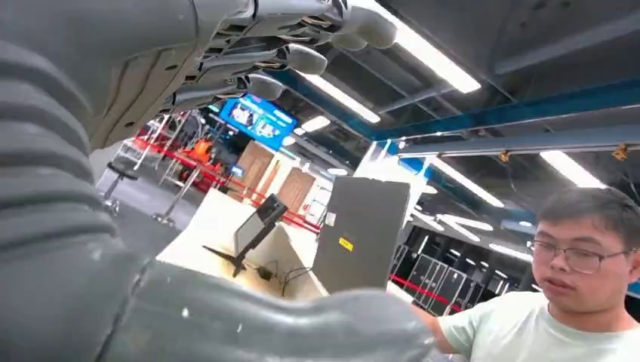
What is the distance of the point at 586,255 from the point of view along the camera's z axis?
0.58 metres

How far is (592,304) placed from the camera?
1.995ft

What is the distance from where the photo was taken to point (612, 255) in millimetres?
572

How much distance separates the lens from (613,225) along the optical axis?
56.9 cm

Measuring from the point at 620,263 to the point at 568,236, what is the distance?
0.09m

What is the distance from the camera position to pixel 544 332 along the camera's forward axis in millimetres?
690

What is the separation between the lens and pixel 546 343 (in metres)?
0.67

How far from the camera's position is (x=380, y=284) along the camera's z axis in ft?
1.67

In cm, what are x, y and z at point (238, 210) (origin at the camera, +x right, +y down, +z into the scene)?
(-43.8, 14.2, 172.0)

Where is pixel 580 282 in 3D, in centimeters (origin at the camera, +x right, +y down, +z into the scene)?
(47.7, 18.4, 59.6)

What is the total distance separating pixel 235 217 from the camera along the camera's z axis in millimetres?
1705

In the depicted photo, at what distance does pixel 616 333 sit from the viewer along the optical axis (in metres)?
0.60

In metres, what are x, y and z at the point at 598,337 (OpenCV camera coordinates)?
(0.529, 0.295, 0.617)
